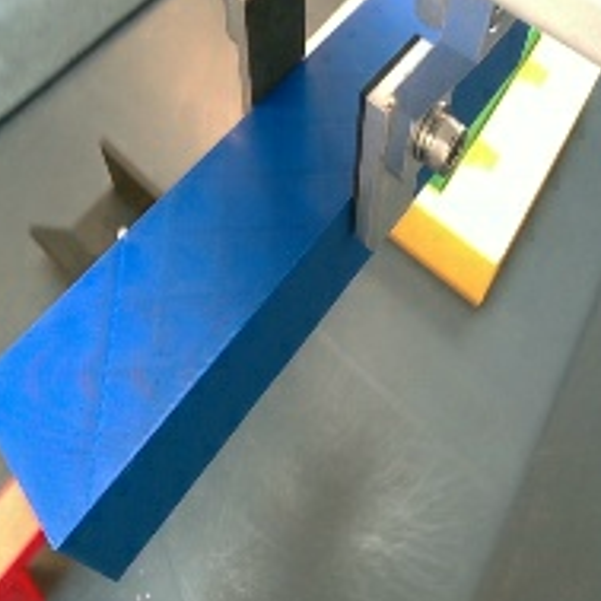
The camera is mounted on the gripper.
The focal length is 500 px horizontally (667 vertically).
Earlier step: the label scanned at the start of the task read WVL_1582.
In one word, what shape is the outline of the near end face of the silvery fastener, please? Round
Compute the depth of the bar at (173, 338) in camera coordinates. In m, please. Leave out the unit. 0.110
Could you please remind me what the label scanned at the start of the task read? The label scanned at the start of the task read WVL_1582.
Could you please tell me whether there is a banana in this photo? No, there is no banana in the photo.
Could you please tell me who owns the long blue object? The photo can't show that.
